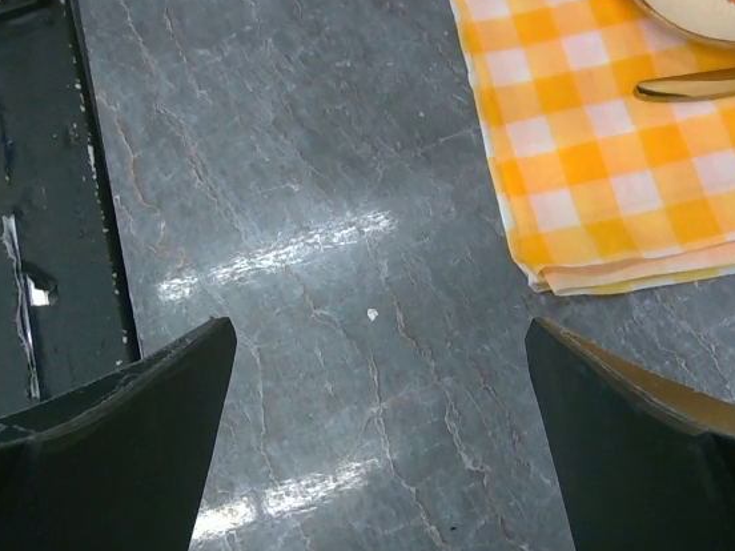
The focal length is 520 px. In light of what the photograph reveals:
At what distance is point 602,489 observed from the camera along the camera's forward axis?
0.329 ft

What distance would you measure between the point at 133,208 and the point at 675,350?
1.163 feet

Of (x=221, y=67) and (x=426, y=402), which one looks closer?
(x=426, y=402)

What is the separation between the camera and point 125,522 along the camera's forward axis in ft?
0.300

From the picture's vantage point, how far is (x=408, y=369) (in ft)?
1.027

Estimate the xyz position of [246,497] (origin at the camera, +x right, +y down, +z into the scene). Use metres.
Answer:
(-0.071, 0.131, 0.312)

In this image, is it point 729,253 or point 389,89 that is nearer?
point 729,253

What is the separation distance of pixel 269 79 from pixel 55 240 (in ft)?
0.600

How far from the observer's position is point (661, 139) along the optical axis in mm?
314

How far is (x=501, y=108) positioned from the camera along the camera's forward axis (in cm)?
32.8

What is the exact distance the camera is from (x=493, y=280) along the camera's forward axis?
1.038 ft

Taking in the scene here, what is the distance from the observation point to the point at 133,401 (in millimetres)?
94

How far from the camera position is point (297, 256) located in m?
0.335

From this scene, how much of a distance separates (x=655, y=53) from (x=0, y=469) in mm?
386

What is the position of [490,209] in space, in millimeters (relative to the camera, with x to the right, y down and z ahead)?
(78, -42, 325)

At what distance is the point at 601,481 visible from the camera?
10.1cm

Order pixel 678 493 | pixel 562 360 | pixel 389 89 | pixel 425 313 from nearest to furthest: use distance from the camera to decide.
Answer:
pixel 678 493 < pixel 562 360 < pixel 425 313 < pixel 389 89

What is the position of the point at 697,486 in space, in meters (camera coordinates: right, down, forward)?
(0.045, 0.029, 0.070)

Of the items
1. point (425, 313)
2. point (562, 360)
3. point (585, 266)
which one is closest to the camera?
point (562, 360)

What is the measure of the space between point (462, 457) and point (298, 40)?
0.974 feet

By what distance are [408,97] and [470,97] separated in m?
0.042

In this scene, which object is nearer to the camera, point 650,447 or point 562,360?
point 650,447

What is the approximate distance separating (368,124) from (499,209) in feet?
0.342
